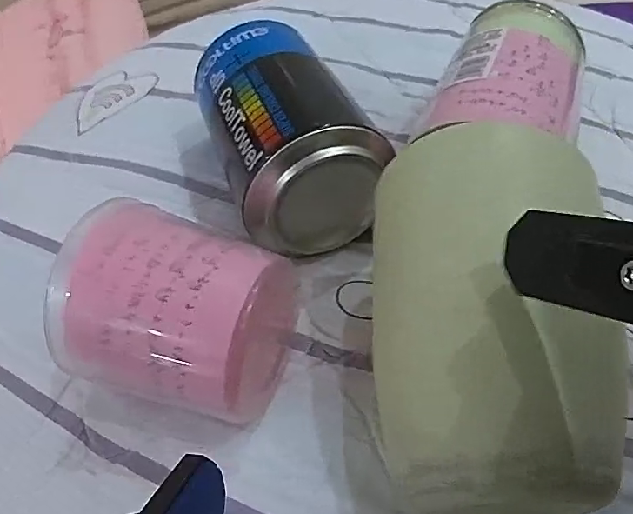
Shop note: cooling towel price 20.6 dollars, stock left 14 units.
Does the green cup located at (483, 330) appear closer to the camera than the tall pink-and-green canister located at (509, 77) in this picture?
Yes
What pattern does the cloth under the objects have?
It has dark stripes on a light background.
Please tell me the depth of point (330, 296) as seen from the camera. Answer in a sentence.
The z-distance from the camera to point (330, 296) is 21.1 cm.
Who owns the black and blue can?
The photo doesn't show who owns it, so I can't tell.
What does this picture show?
Several cylindrical containers and a large pale green object lie on a light striped cloth, with parts of a gripper at the edges.
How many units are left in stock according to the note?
14 units
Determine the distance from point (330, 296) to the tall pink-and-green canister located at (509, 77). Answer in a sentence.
Going straight from point (330, 296) to the tall pink-and-green canister located at (509, 77) covers 11.2 cm.
